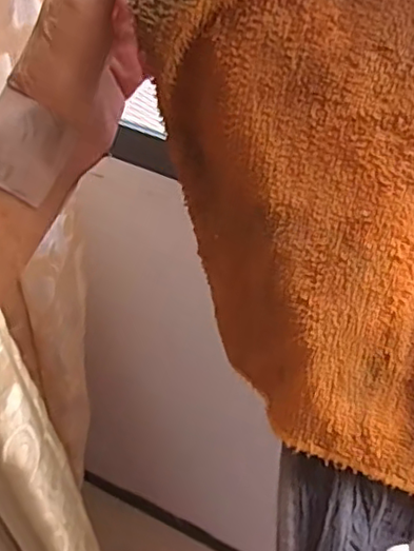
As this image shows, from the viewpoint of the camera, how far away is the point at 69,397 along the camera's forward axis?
2.946 ft

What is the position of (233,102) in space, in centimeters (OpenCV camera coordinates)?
(1.1, -6.9, 25.6)

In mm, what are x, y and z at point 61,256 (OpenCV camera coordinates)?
(-156, -19, 708)

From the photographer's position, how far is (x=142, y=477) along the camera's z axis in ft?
4.297

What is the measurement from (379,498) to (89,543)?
0.845 meters

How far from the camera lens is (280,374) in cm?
26.9

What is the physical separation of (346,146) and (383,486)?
153 mm

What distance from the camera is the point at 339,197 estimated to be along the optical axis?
25.4cm

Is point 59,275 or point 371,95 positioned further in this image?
point 59,275

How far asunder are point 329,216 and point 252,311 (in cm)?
5.8

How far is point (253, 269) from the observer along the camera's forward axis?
0.275m

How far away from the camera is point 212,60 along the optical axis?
0.845 feet

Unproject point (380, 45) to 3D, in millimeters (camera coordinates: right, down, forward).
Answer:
(71, -93, 251)

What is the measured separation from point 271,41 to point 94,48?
82mm

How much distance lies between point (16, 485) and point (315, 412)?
60.3cm

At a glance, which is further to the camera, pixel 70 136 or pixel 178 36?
pixel 70 136

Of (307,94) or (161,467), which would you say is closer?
(307,94)

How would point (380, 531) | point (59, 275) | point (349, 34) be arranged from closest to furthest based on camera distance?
point (349, 34) < point (380, 531) < point (59, 275)

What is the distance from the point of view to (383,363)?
0.855ft

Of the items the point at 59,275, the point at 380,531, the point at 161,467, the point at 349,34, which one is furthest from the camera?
the point at 161,467

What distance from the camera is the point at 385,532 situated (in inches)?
11.05

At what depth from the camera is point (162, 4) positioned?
248 millimetres

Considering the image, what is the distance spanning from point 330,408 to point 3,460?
1.841 feet
